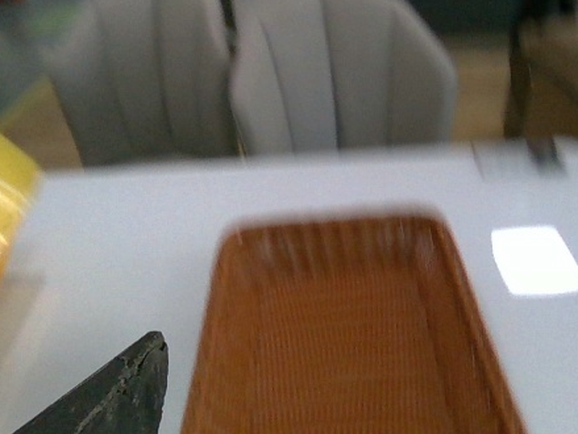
viewer distance to the spot at [337, 292] (cm) ... 58.0
the spot at [241, 225] vs the spot at [173, 105] closest ... spot at [241, 225]
relative depth the spot at [207, 29] wrt the spot at [387, 37] (cm) ... 25.3
